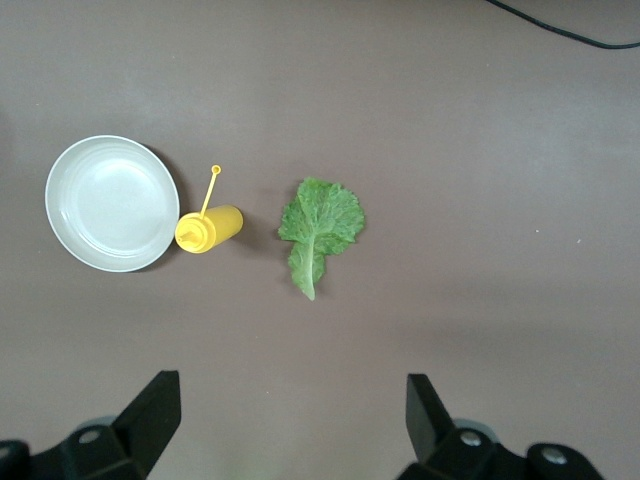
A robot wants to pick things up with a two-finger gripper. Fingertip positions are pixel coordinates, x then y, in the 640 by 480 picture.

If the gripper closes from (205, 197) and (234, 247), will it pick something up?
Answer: No

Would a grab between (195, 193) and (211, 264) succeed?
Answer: Yes

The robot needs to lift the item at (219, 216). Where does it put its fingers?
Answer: [[190, 204], [214, 256]]

